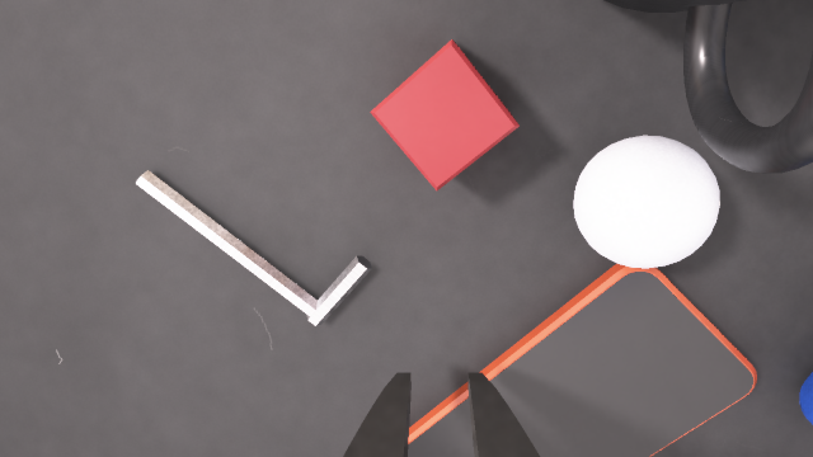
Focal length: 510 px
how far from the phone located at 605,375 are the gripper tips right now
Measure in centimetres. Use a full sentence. From the end effector fingertips to the phone located at 605,375 it is 6.4 centimetres.
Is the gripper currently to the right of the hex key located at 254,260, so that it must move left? Yes
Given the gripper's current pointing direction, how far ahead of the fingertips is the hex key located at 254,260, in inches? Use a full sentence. The approach depth from the fingertips to the hex key located at 254,260 is about 1.0 inches.
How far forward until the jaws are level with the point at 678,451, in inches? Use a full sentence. Along the tool axis, the point at 678,451 sits beyond the tool tip by 0.8 inches.
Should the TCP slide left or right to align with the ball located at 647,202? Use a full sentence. With respect to the fingers, the ball located at 647,202 is located on the right.
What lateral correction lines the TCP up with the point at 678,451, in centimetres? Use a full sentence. To be in line with the point at 678,451, the fingertips should slide 9.8 centimetres right.
